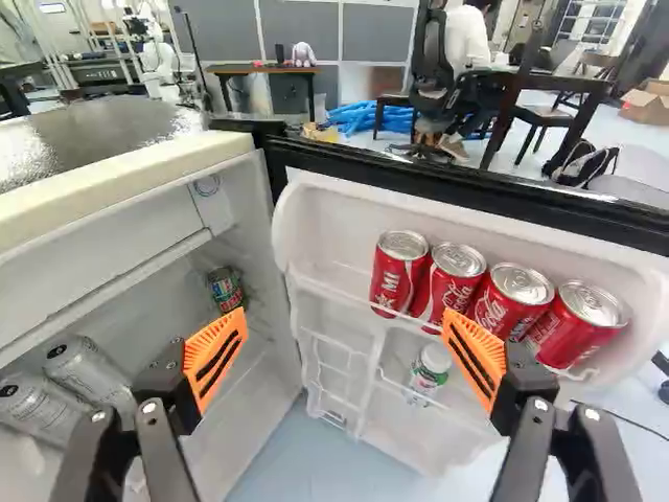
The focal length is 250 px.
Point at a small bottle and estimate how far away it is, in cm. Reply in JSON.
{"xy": [429, 368], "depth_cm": 35.0}
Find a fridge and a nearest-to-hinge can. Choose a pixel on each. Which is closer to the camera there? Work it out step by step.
Fridge: at (115, 235), depth ≈ 29.1 cm
Nearest-to-hinge can: at (398, 274), depth ≈ 26.2 cm
Compare the depths: 26.2 < 29.1
Closer to the camera: nearest-to-hinge can
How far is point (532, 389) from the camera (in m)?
0.107
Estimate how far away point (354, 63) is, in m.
3.015
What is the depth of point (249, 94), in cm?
295.2
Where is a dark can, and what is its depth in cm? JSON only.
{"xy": [226, 288], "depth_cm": 50.4}
